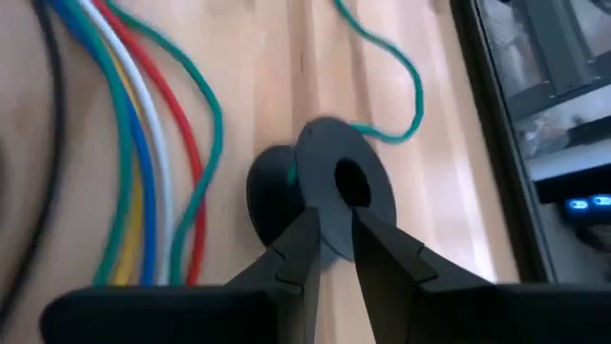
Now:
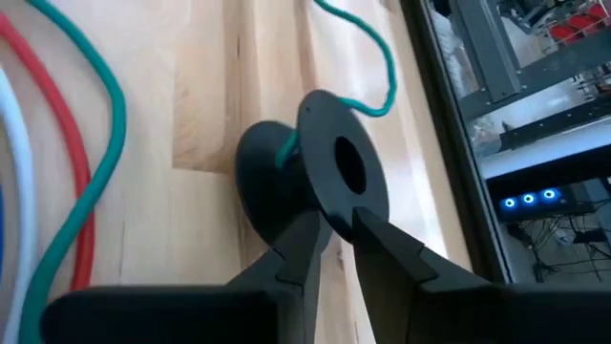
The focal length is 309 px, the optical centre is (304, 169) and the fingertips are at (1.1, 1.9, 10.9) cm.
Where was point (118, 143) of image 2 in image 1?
[219, 149]
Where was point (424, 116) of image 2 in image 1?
[470, 115]
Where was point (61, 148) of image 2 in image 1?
[183, 153]
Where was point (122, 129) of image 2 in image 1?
[221, 137]
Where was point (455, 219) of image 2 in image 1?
[501, 221]
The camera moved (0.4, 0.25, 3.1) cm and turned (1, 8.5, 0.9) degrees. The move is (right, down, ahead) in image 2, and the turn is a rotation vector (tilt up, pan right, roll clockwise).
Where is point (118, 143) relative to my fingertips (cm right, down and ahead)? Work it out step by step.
Same point in image 1: (219, 149)
Lens distortion: small
Corrected for the turn = (219, 149) rotated by (-1, -8.5, -0.9) degrees = (167, 155)
Disparity in x = 167 - 118 = 49 px
Pixels from centre = 167 - 304 = -137 px
Depth = (focal length * move right - pixels from centre * move ahead) / disparity = (309 * 0.4 - (-137) * 3.1) / 49 = (123.6 - (-424.7)) / 49 = 548.3 / 49 = 11.2 cm
Right of the camera = (x - centre x) * depth / focal length = (118 - 304) * 11.2 / 309 = -6.7 cm
Down from the camera = (y - centre y) * depth / focal length = (143 - 169) * 11.2 / 309 = -0.9 cm
From the fingertips = (right, down, depth) - fingertips = (-6.7, -0.9, 11.2) - (1.1, 1.9, 10.9) = (-7.8, -2.8, 0.3) cm
If I closed now, would that point be between the fingertips? no
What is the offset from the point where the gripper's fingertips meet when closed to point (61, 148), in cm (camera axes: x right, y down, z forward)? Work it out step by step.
Same point in image 1: (183, 153)
Lens distortion: small
Corrected for the turn = (183, 153) rotated by (-1, -8.5, -0.9) degrees = (126, 160)
Disparity in x = 126 - 61 = 65 px
Pixels from centre = 126 - 304 = -178 px
Depth = (focal length * move right - pixels from centre * move ahead) / disparity = (309 * 0.4 - (-178) * 3.1) / 65 = (123.6 - (-551.8)) / 65 = 675.4 / 65 = 10.4 cm
Right of the camera = (x - centre x) * depth / focal length = (61 - 304) * 10.4 / 309 = -8.2 cm
Down from the camera = (y - centre y) * depth / focal length = (148 - 169) * 10.4 / 309 = -0.7 cm
From the fingertips = (right, down, depth) - fingertips = (-8.2, -0.7, 10.4) - (1.1, 1.9, 10.9) = (-9.3, -2.6, -0.5) cm
If I closed now, would that point be between the fingertips? no
